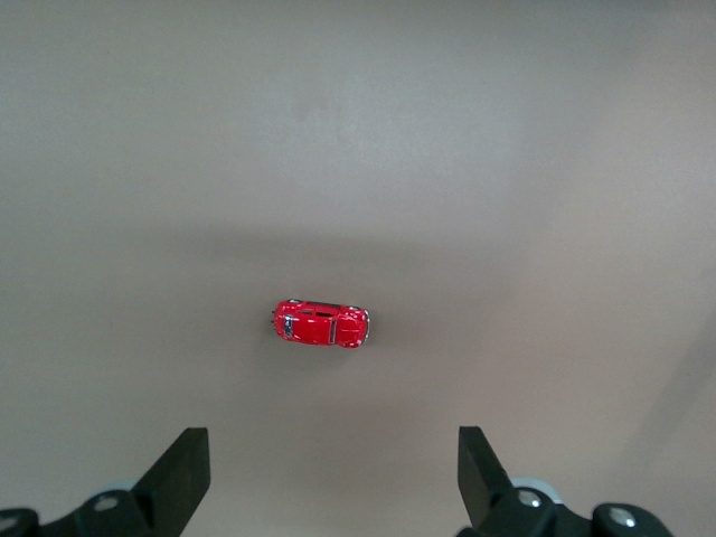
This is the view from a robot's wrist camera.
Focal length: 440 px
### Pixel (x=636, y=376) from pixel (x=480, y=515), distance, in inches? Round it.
Roughly 19 in.

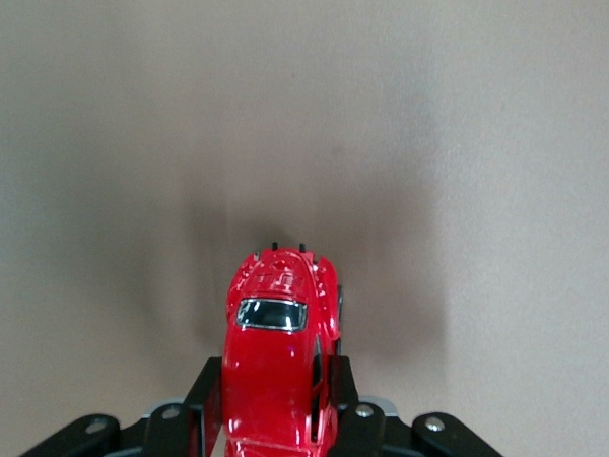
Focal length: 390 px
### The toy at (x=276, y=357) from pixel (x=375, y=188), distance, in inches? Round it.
Roughly 3 in.

